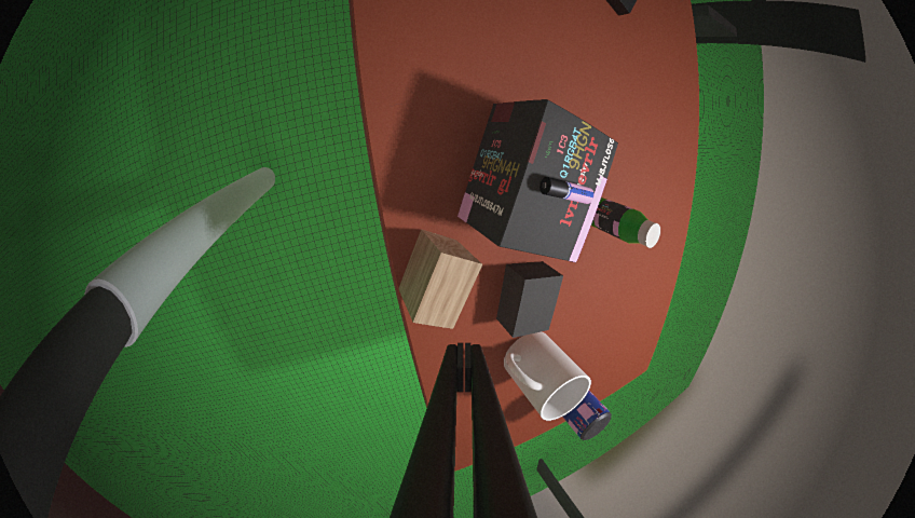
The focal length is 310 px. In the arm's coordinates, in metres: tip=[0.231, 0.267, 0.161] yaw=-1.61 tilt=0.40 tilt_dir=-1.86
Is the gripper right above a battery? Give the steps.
Battery: pixel (565, 190)
Going straight down, the gripper lands at: (384, 216)
Error right in the image: about 0.127 m
Error up in the image: about 0.037 m
Image right, in the arm's axes = (cos(yaw), sin(yaw)) = (cos(-1.61), sin(-1.61)) = (-0.039, -0.999)
Image up, in the arm's axes = (-sin(yaw), cos(yaw)) = (0.999, -0.039)
Move = error right * image right + error up * image up = 0.127 * (-0.039, -0.999) + 0.037 * (0.999, -0.039) = (0.032, -0.128) m
Goal = tip + move = (0.231, 0.267) + (0.032, -0.128) = (0.263, 0.139) m
Distance to move = sqrt(0.032^2 + (-0.128)^2) = 0.132 m
Lined up (within 0.02 m)? 0.132 >= 0.02, so no
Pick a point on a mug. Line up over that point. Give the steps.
Mug: pixel (547, 375)
Going straight down, the gripper lands at: (384, 216)
Error right in the image: about 0.166 m
Error up in the image: about -0.203 m
Image right, in the arm's axes = (cos(yaw), sin(yaw)) = (cos(-1.61), sin(-1.61)) = (-0.039, -0.999)
Image up, in the arm's axes = (-sin(yaw), cos(yaw)) = (0.999, -0.039)
Move = error right * image right + error up * image up = 0.166 * (-0.039, -0.999) + (-0.203) * (0.999, -0.039) = (-0.209, -0.158) m
Goal = tip + move = (0.231, 0.267) + (-0.209, -0.158) = (0.022, 0.109) m
Distance to move = sqrt((-0.209)^2 + (-0.158)^2) = 0.262 m
Already lined up (within 0.02 m)? 0.262 >= 0.02, so no
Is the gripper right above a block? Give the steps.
Block: pixel (438, 280)
Going straight down, the gripper lands at: (384, 216)
Error right in the image: about 0.033 m
Error up in the image: about -0.043 m
Image right, in the arm's axes = (cos(yaw), sin(yaw)) = (cos(-1.61), sin(-1.61)) = (-0.039, -0.999)
Image up, in the arm's axes = (-sin(yaw), cos(yaw)) = (0.999, -0.039)
Move = error right * image right + error up * image up = 0.033 * (-0.039, -0.999) + (-0.043) * (0.999, -0.039) = (-0.044, -0.031) m
Goal = tip + move = (0.231, 0.267) + (-0.044, -0.031) = (0.187, 0.236) m
Distance to move = sqrt((-0.044)^2 + (-0.031)^2) = 0.054 m
Lined up (within 0.02 m)? 0.054 >= 0.02, so no
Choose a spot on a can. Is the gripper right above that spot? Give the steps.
Can: pixel (588, 417)
Going straight down, the gripper lands at: (384, 216)
Error right in the image: about 0.255 m
Error up in the image: about -0.322 m
Image right, in the arm's axes = (cos(yaw), sin(yaw)) = (cos(-1.61), sin(-1.61)) = (-0.039, -0.999)
Image up, in the arm's axes = (-sin(yaw), cos(yaw)) = (0.999, -0.039)
Move = error right * image right + error up * image up = 0.255 * (-0.039, -0.999) + (-0.322) * (0.999, -0.039) = (-0.332, -0.242) m
Goal = tip + move = (0.231, 0.267) + (-0.332, -0.242) = (-0.101, 0.025) m
Distance to move = sqrt((-0.332)^2 + (-0.242)^2) = 0.411 m
Lined up (within 0.02 m)? 0.411 >= 0.02, so no
